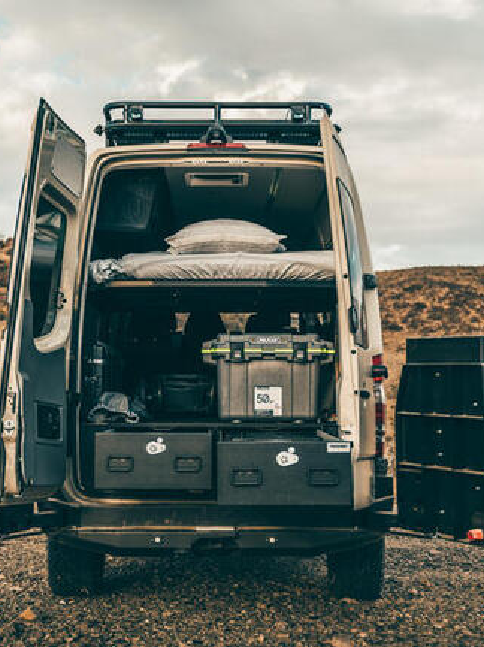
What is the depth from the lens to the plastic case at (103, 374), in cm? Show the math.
Edges: (96, 340), (94, 408)
True size across the line of sight ~ 38.4 cm
Size in the image = sqrt((96 - 94)**2 + (408 - 340)**2) = 68 px
Focal length ~ 760 px
Distance from the camera = focal length * true size / size in the image = 760 * 38.4 / 68 = 429.2 cm
